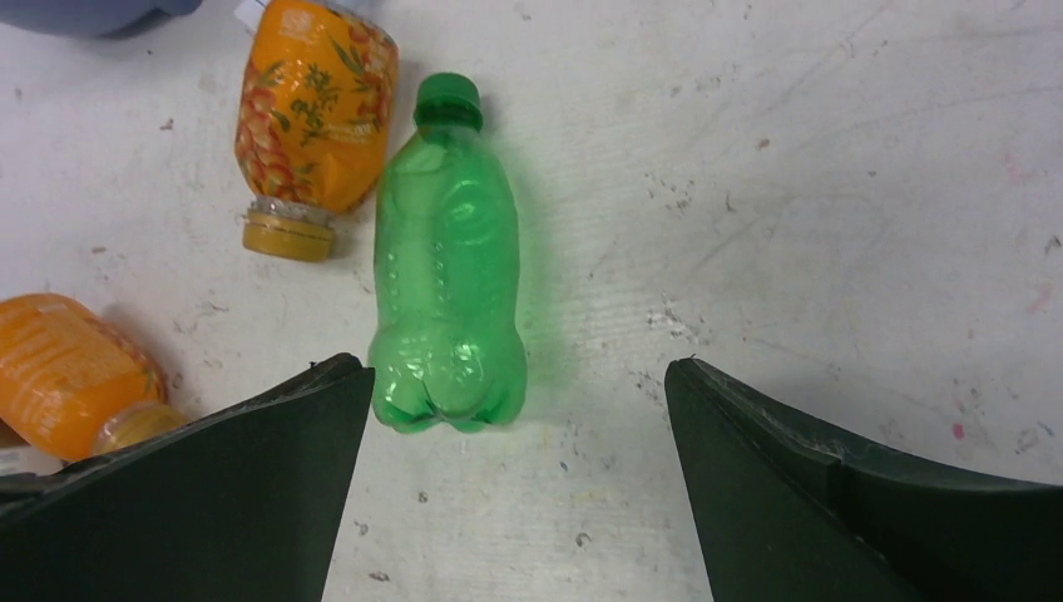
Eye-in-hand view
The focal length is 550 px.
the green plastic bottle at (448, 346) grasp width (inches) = 2.2
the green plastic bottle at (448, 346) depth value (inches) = 7.5
